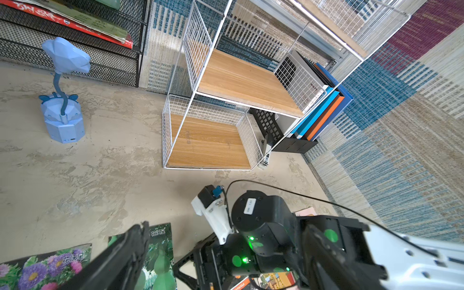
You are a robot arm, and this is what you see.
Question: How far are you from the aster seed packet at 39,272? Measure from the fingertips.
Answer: Approx. 34.1 cm

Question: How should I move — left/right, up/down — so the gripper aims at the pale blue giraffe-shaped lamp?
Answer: Left by 32.1 cm, up by 0.0 cm

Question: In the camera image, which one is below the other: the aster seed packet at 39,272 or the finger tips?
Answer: The aster seed packet at 39,272

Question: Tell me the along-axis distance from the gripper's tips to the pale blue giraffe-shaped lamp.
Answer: Approx. 24.9 cm

